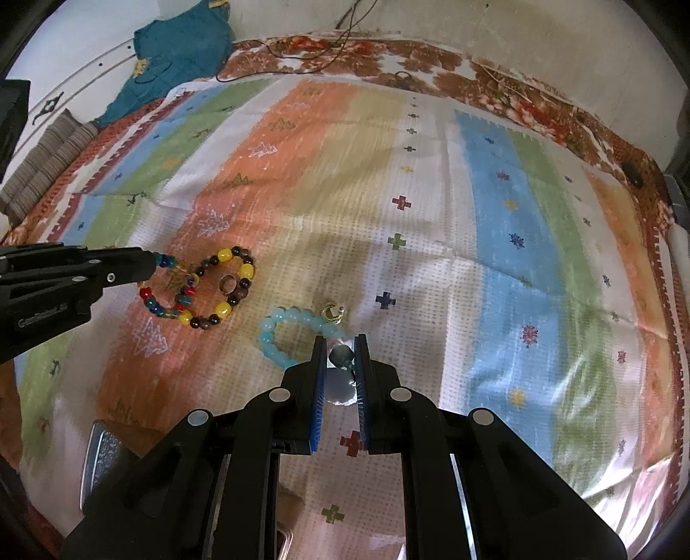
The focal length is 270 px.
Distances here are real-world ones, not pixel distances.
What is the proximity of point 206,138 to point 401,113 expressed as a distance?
32.1 cm

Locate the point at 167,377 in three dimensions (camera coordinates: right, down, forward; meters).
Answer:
(-0.146, 0.079, 0.174)

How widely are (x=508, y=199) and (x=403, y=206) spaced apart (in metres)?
0.157

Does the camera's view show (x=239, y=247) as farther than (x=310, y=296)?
Yes

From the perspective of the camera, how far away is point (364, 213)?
0.254 m

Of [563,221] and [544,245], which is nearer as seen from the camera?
[544,245]

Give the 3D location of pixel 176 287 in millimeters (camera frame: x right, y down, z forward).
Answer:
(-158, 6, 214)

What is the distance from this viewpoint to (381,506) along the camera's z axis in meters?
0.130

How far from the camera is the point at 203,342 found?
19.3 centimetres

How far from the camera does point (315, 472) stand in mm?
150

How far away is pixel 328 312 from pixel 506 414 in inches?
6.81

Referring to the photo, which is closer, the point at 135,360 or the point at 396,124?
the point at 135,360

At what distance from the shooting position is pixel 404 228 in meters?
0.245

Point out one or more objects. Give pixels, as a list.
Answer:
- multicoloured bracelet (166,297)

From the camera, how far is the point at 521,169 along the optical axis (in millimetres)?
330

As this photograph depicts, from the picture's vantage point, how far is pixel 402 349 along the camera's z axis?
193 millimetres

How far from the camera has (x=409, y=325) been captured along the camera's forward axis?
0.203 metres

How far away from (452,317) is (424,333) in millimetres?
29
